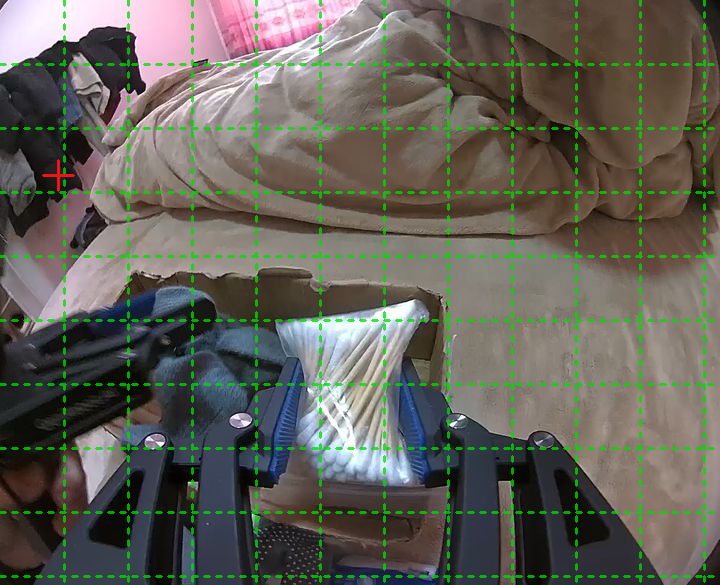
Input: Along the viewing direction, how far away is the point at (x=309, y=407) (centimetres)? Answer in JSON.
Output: {"answer_cm": 10.1}
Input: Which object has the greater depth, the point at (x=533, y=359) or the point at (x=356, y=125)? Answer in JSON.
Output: {"answer": "point at (x=356, y=125)"}
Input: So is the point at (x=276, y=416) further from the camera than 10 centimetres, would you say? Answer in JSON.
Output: {"answer": false}
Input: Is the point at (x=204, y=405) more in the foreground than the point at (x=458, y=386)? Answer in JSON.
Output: {"answer": true}
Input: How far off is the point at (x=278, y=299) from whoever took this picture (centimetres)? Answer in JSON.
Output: {"answer_cm": 18.3}
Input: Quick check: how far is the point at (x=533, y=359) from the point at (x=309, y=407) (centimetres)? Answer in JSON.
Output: {"answer_cm": 16.7}
